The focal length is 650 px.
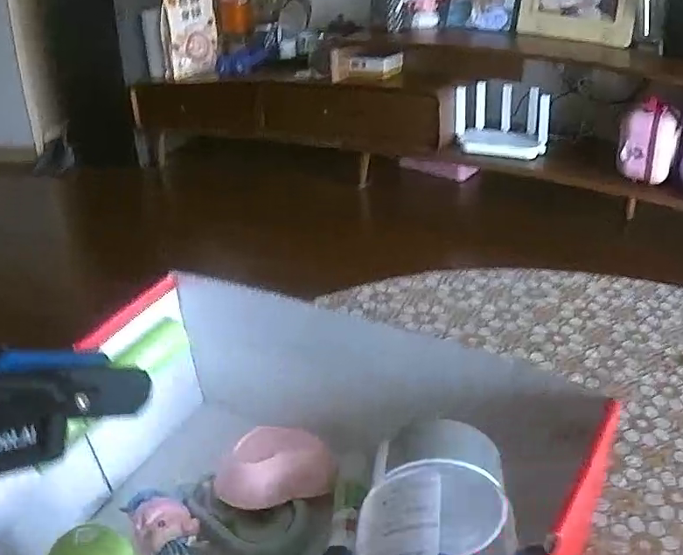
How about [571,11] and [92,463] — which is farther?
[571,11]

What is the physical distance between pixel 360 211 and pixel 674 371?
4.917 feet

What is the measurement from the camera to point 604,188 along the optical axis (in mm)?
1588

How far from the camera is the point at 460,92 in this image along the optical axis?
5.786ft

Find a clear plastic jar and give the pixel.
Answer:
[430, 554]

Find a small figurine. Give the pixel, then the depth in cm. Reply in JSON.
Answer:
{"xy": [165, 530], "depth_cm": 32.3}

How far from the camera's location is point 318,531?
343mm

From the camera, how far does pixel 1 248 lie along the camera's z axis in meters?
2.065

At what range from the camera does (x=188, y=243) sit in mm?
1861

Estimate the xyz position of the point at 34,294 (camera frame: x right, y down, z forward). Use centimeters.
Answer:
(-89.9, 1.1, 176.2)

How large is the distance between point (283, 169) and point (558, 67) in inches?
38.03

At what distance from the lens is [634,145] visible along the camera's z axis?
1.488 m

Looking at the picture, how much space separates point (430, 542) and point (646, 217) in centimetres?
185.1

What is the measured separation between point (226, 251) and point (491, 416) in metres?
1.537

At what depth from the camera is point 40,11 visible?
2.480m

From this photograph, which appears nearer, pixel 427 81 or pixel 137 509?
pixel 137 509

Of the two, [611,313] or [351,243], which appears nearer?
[611,313]

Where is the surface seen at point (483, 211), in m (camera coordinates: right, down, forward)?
(0.397, -0.193, 1.828)

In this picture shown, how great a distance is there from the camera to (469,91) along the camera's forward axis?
1.781m
